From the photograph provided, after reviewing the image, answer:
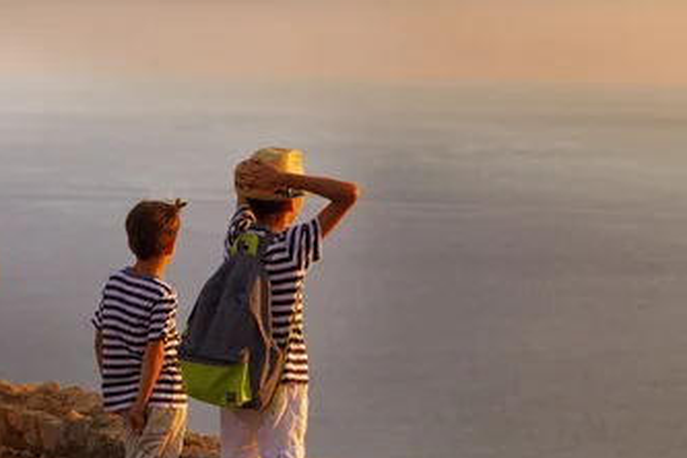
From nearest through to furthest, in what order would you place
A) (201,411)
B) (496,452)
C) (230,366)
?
(230,366)
(201,411)
(496,452)

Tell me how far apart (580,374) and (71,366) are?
23.9m

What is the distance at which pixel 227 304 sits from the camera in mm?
6677

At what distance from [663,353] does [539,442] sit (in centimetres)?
1675

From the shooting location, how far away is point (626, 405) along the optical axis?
2791 inches

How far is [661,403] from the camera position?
72.2 metres

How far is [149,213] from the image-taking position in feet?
23.7

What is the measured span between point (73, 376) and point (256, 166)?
5042 cm

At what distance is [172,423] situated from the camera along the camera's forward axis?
7446mm

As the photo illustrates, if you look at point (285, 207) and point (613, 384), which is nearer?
point (285, 207)

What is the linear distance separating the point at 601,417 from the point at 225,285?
201ft

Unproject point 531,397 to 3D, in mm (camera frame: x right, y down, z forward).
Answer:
(6521, 5841, 68207)

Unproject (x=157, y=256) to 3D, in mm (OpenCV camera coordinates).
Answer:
(-691, 104, 7285)

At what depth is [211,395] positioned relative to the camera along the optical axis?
6671 millimetres

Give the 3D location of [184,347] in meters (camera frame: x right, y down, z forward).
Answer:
(-0.55, 0.41, 6.79)

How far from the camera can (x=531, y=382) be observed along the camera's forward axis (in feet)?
235

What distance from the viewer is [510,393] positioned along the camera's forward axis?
6920 centimetres

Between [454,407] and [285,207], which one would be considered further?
[454,407]

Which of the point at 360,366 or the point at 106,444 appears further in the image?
the point at 360,366

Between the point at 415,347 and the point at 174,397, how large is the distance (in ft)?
230

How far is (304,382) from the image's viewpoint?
22.7 feet

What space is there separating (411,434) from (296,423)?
54.0 m

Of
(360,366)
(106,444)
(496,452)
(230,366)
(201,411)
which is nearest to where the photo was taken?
(230,366)
